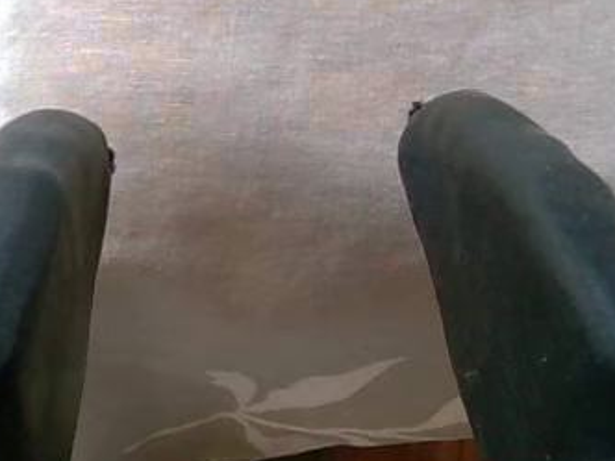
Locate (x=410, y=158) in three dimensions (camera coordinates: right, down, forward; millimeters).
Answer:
(13, -9, 97)

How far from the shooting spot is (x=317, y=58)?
14.0cm

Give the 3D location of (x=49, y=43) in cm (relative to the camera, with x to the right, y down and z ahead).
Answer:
(-5.4, -3.9, 15.1)

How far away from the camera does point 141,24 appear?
0.141 metres

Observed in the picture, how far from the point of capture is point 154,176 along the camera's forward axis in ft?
0.462

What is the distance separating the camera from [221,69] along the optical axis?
13.9cm

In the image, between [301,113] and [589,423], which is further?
[301,113]

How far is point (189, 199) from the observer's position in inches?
5.61

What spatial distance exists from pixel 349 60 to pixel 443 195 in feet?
0.203

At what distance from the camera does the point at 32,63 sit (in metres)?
0.153

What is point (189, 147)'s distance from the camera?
0.139 metres

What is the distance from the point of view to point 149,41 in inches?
5.52

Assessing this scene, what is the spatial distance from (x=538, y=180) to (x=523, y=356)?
16mm

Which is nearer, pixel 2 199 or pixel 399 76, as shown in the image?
pixel 2 199

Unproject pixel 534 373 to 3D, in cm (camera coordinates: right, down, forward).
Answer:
(2.0, 1.2, 6.7)

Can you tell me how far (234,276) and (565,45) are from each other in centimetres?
7.9

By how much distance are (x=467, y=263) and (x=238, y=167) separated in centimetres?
7.0

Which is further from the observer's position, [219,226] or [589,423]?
[219,226]

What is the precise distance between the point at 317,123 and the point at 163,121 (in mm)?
29

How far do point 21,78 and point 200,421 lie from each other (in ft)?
0.350

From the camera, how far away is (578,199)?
6.9 cm
